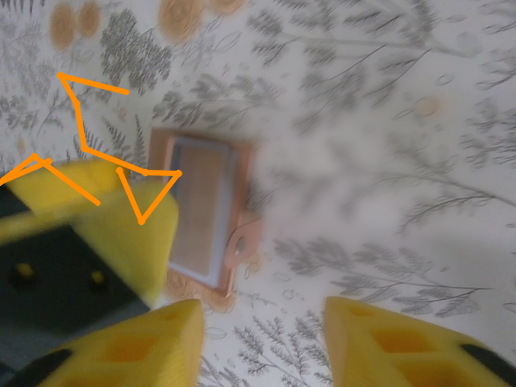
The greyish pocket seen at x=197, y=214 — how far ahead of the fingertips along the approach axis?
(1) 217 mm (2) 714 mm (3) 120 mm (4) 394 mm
3
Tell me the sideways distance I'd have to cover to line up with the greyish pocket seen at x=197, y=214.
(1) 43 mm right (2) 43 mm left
2
